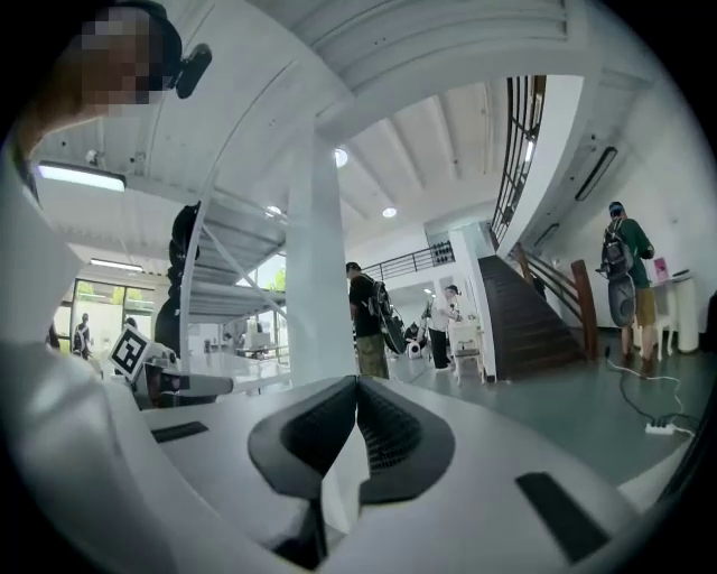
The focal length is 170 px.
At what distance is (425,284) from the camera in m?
6.331

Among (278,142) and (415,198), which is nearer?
(278,142)

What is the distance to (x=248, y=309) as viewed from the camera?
1.170 m

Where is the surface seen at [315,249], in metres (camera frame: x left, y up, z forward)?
(0.217, 0.176, 0.754)

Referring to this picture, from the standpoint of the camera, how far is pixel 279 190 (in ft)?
4.736

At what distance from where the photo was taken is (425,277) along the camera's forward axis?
6.371m

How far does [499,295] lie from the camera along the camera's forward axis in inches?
75.28

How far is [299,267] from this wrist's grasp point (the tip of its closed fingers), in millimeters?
746

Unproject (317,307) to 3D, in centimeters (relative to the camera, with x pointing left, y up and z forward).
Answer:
(18.9, -8.6, 69.7)

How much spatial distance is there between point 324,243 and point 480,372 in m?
2.717

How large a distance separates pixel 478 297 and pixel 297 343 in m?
2.257

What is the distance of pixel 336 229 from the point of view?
929 mm

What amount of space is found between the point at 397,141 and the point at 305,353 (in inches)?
230.44

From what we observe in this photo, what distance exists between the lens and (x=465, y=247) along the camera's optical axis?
2.169 meters

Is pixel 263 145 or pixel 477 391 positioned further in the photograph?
pixel 477 391

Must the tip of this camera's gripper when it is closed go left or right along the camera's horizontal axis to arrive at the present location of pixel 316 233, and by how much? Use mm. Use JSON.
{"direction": "left", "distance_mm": 214}

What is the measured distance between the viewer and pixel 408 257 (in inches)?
265.72

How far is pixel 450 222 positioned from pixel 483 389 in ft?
20.646

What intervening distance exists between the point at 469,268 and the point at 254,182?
2.940m

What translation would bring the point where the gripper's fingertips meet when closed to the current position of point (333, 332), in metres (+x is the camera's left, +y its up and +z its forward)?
(0.123, -0.149, 0.632)

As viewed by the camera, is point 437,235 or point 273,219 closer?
point 273,219

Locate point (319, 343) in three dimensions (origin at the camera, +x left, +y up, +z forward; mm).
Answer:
(174, -231, 664)

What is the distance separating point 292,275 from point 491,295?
7.830 feet

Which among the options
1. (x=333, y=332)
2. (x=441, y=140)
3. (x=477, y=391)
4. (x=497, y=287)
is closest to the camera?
(x=333, y=332)

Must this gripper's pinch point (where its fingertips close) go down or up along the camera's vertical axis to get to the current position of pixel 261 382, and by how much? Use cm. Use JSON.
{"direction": "down", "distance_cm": 39.5}

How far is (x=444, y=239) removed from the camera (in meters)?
6.384

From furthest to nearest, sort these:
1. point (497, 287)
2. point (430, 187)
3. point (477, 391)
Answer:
point (430, 187), point (497, 287), point (477, 391)
